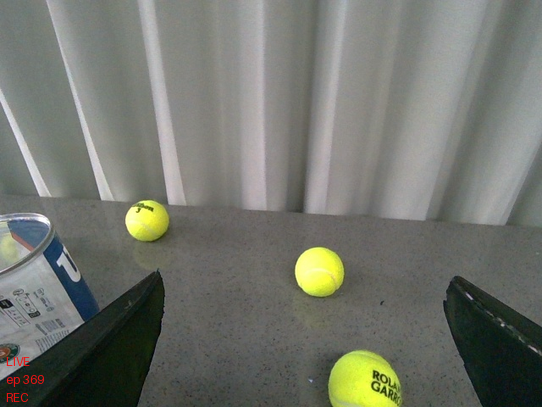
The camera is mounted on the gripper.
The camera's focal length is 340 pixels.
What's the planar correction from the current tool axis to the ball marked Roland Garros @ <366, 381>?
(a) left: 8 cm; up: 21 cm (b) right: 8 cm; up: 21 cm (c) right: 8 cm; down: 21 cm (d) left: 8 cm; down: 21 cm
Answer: c
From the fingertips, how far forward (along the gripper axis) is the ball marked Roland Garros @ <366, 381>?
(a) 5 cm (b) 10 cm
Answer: b
